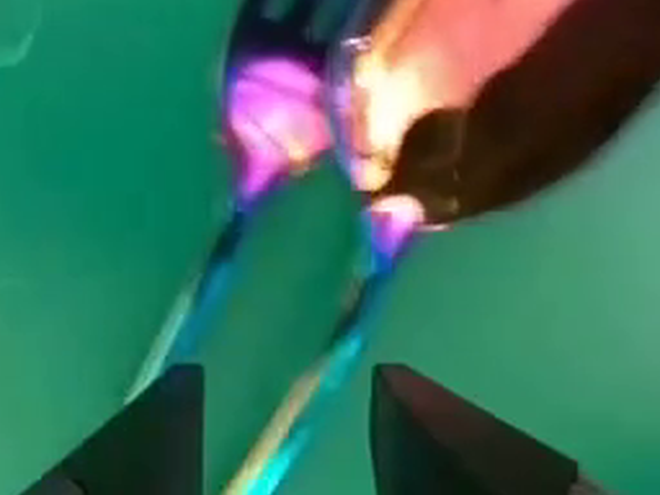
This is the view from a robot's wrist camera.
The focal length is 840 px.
[request] State how much farther from the camera the spot at pixel <532, 385> is than the fork at <277, 106>.
[A] 4.2 cm
[B] 2.4 cm
[reply] [B] 2.4 cm
[request] Camera distance of the spot at pixel <367, 279>?
[A] 13.5 cm
[B] 6.3 cm
[reply] [A] 13.5 cm
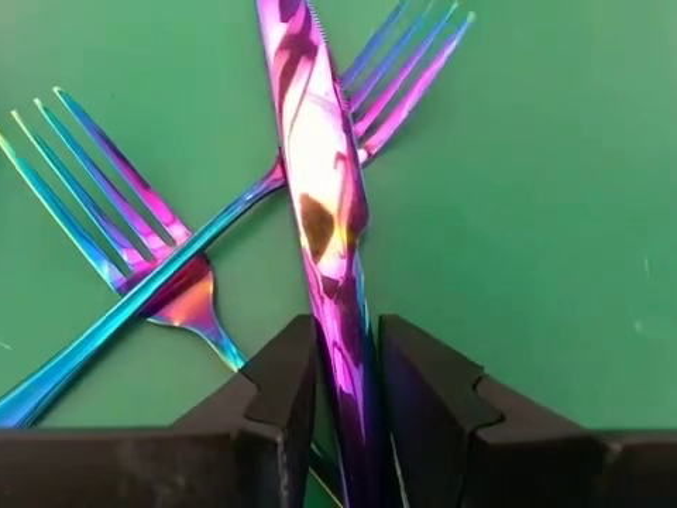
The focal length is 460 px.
[request] State how much farther from the camera the spot at pixel <9, 154> is than the spot at pixel <435, 359>.
[A] 5.3 cm
[B] 3.3 cm
[reply] [B] 3.3 cm
[request] Camera distance of the spot at pixel <347, 404>?
[A] 5.6 cm
[B] 3.6 cm
[C] 8.8 cm
[reply] [C] 8.8 cm
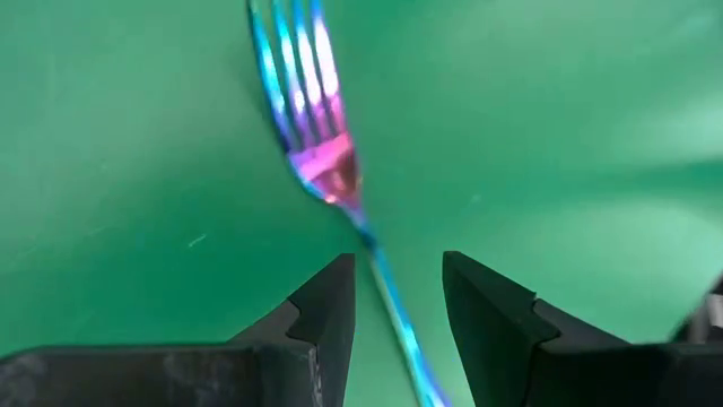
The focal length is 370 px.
[request] State how much farther from the camera the iridescent fork at <339, 170> is than the spot at pixel <59, 321>.
[A] 3.6 cm
[B] 1.7 cm
[reply] [A] 3.6 cm
[request] Camera distance of the spot at pixel <258, 228>?
[A] 21.8 cm
[B] 7.6 cm
[C] 12.9 cm
[reply] [C] 12.9 cm
